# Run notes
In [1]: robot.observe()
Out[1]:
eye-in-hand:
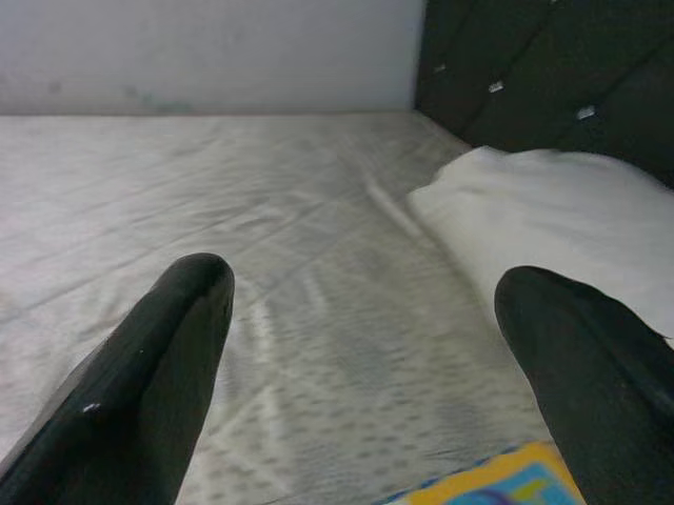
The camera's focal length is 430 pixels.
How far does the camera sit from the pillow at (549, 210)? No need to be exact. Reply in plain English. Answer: The distance between the lens and the pillow at (549, 210) is 479 mm.
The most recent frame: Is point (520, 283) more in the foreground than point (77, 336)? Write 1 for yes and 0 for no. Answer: 1
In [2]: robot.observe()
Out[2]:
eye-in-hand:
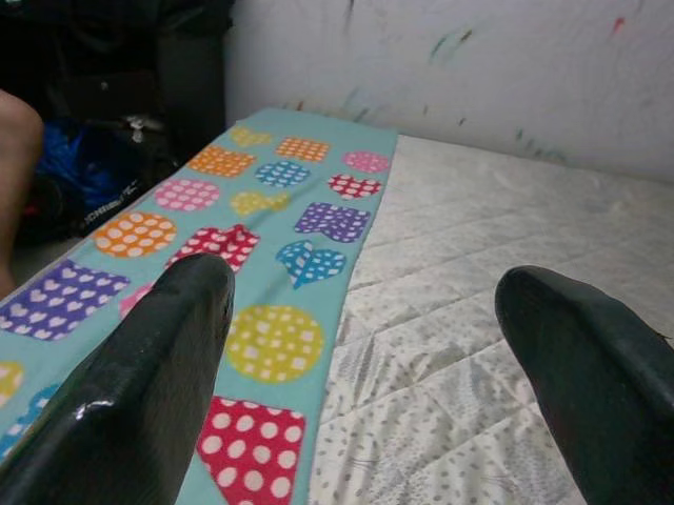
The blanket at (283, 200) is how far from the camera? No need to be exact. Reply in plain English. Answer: In this image, the depth of the blanket at (283, 200) is roughly 915 mm.
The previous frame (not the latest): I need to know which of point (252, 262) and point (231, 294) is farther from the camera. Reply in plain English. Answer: Of the two, point (252, 262) and point (231, 294), the farther is point (252, 262).
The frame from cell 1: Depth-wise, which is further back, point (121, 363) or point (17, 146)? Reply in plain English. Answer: Of the pair point (121, 363) and point (17, 146), the one farther out is point (17, 146).
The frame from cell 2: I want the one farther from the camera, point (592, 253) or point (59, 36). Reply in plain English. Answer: For point (592, 253) versus point (59, 36), the deeper object is point (59, 36).
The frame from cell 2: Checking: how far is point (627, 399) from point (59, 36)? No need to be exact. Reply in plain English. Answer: The segment joining point (627, 399) and point (59, 36) has a length of 1415 mm.
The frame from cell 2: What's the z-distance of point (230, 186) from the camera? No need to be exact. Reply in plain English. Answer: The camera sees point (230, 186) at a depth of 941 mm.
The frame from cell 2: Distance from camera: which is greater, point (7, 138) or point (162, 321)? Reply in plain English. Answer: Comparing point (162, 321) and point (7, 138), the more distant object is point (7, 138).
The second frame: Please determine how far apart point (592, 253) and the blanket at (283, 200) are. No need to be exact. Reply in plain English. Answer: Point (592, 253) and the blanket at (283, 200) sit about 658 mm from each other.
